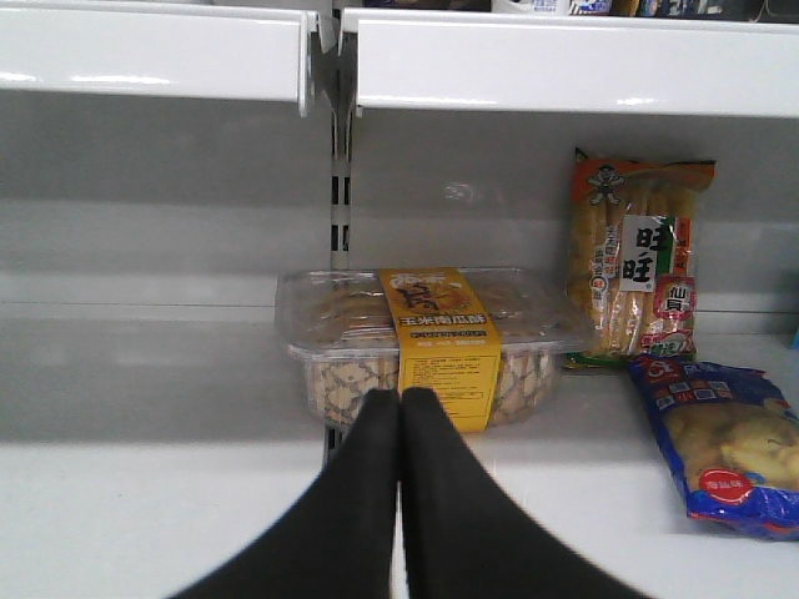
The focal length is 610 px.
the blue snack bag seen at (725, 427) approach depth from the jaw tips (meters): 0.269
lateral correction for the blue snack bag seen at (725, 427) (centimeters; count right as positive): 23.3
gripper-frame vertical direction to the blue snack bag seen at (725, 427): down
